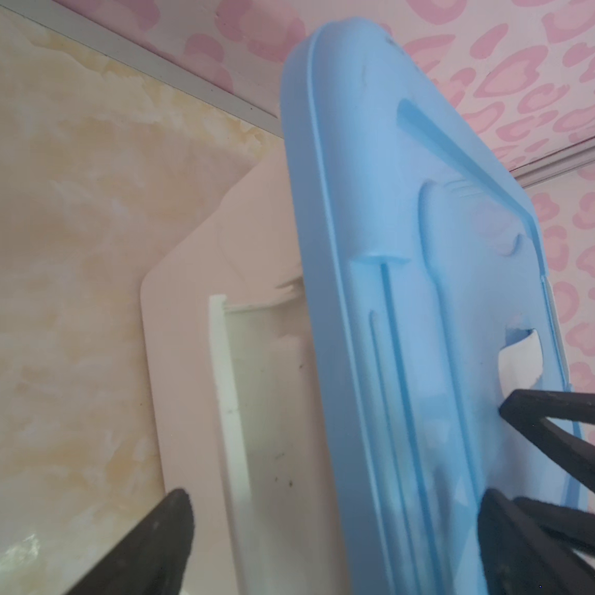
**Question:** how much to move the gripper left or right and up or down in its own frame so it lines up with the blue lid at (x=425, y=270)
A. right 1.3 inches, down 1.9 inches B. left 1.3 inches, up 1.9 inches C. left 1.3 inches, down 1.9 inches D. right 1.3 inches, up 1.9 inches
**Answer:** D.

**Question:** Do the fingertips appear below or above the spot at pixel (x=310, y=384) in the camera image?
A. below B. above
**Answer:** A.

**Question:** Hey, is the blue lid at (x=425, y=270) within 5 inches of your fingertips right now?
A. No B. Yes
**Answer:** B.

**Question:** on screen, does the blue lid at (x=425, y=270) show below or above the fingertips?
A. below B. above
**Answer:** B.

